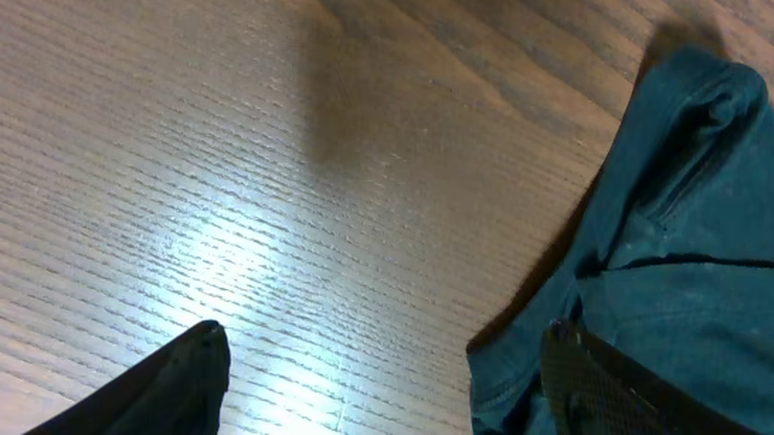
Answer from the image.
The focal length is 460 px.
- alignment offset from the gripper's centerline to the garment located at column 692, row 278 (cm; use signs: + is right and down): (14, 6)
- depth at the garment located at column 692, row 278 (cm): 21
